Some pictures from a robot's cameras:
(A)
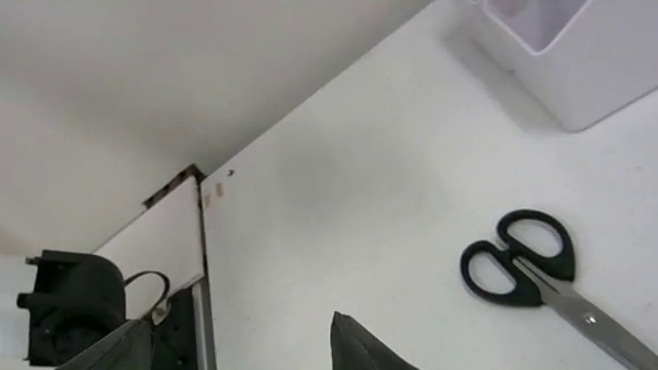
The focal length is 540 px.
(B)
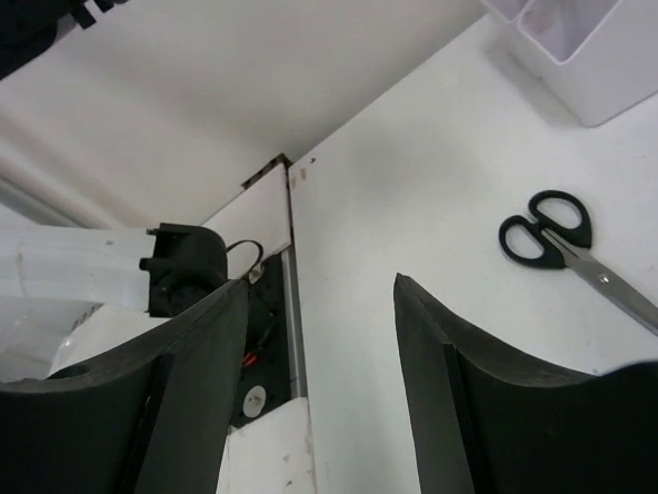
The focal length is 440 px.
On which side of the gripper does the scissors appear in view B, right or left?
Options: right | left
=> right
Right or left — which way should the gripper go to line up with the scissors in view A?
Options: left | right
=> right
